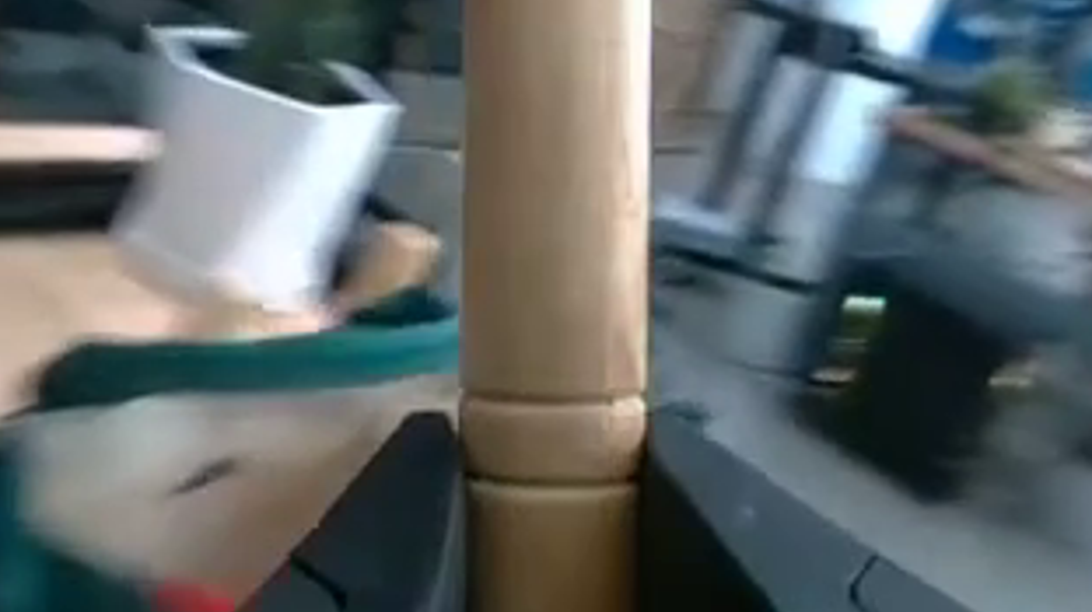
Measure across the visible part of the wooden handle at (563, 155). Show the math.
Real span ≈ 1.6 cm
Edge pixels: (468, 154), (646, 156)
Apparent span = √((646 − 468)² + (156 − 154)²) = 178 px
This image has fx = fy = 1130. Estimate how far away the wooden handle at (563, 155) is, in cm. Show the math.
Depth = focal length × real span ÷ apparent span = 1130 × 1.6 ÷ 178 = 10.2 cm
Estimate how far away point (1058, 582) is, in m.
2.649
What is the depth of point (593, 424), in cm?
9.6
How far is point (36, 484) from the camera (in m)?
0.259
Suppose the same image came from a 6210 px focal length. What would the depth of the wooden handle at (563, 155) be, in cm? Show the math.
Depth = focal length × real span ÷ apparent span = 6210 × 1.6 ÷ 178 = 55.8 cm
